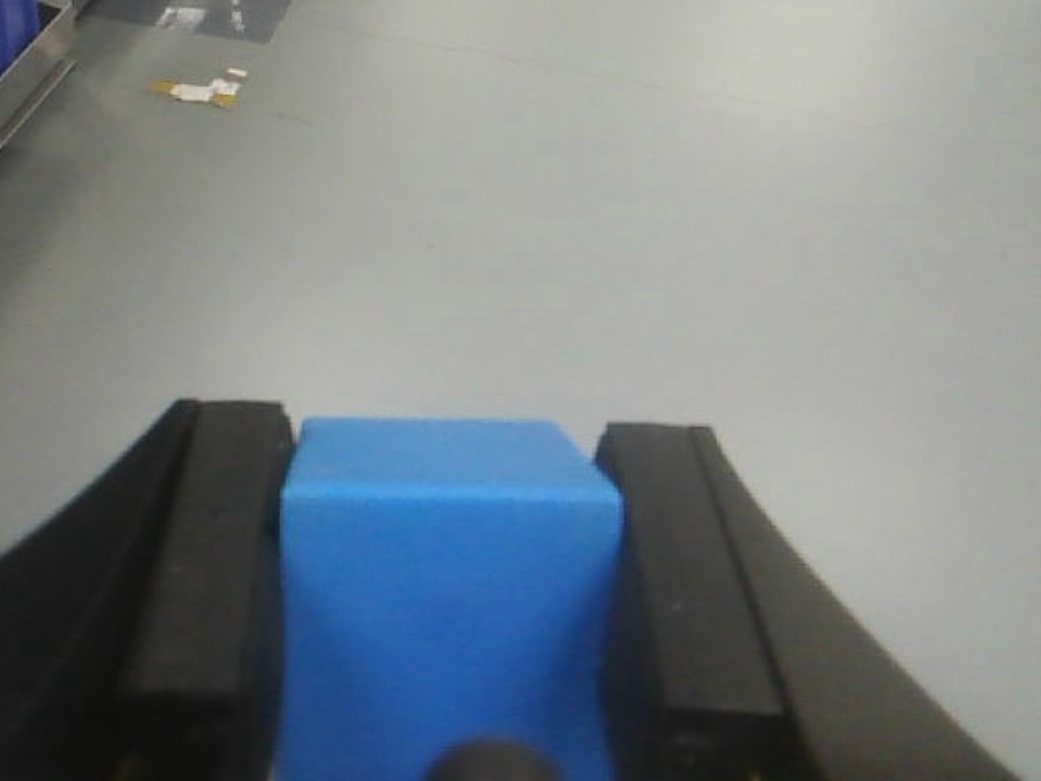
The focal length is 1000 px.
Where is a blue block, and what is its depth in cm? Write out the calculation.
Pixel: (450, 598)
Opposite edges: (446, 749), (454, 421)
Span in the image = √((454 − 446)² + (749 − 421)²) = 328 px
Real span ≈ 3.7 cm
Distance from the camera = focal length × real span / span in the image = 1000 × 3.7 / 328 = 11.3 cm
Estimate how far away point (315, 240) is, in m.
1.413
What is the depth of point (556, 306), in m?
1.338
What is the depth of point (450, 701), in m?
0.111
